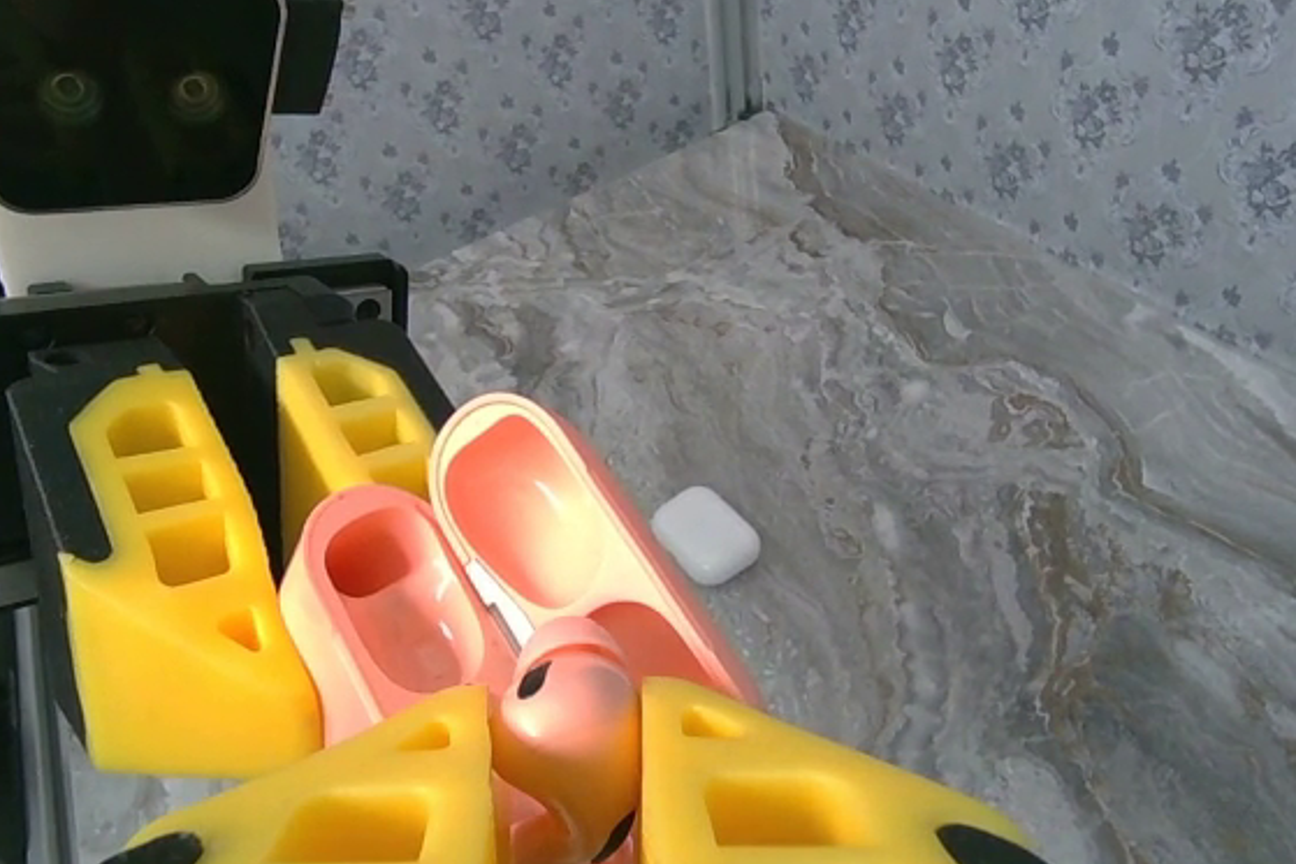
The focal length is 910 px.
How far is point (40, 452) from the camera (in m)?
0.126
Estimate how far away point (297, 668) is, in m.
0.113
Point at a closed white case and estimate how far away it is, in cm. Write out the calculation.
Pixel: (705, 536)
Opposite edges: (668, 500), (740, 572)
Size in pixels = √((740 - 668)² + (572 - 500)²) = 102 px
Physical size ≈ 5.8 cm
Depth = focal length × physical size / size in pixels = 910 × 5.8 / 102 = 51.7 cm
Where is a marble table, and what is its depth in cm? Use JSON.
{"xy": [1018, 436], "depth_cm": 53.0}
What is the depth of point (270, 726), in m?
0.112
